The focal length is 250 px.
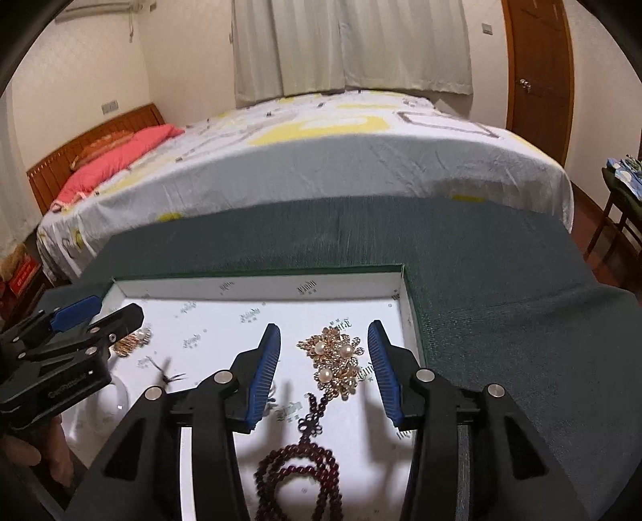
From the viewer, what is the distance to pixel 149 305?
0.223 m

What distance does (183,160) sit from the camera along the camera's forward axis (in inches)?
18.44

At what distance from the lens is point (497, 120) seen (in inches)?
50.07

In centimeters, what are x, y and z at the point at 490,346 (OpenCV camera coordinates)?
(12.6, 5.9, 15.0)

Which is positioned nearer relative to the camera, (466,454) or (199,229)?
(466,454)

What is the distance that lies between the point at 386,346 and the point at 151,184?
0.565 m

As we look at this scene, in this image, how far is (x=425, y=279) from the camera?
21.3 cm

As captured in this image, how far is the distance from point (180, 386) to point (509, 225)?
0.417 metres

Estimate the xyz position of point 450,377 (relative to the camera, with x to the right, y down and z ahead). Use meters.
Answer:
(0.086, 0.074, 0.141)

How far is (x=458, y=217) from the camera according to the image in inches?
11.51

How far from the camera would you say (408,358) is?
88 millimetres

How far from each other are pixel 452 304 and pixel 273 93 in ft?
5.837

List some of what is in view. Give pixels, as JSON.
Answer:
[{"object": "dark red bead strand", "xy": [299, 481]}]

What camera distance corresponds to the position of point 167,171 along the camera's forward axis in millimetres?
430

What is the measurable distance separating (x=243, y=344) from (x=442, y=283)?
0.179 metres

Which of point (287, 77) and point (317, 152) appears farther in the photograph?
point (287, 77)

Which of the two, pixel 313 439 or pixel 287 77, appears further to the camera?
pixel 287 77

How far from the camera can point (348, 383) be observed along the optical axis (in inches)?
5.86
